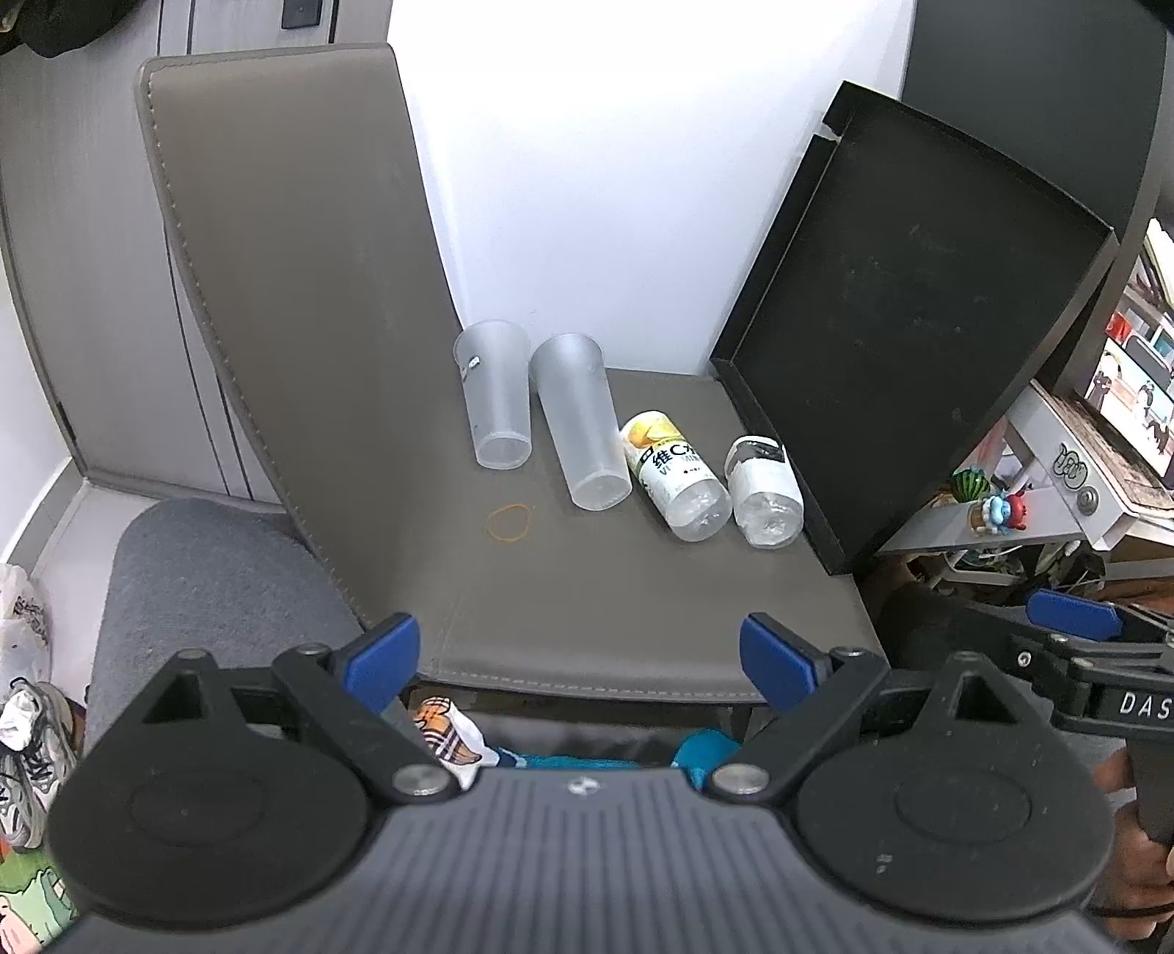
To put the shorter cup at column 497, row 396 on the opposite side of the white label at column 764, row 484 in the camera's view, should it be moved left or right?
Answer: Right.
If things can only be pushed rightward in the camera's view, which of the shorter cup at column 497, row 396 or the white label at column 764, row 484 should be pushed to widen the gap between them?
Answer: The white label.
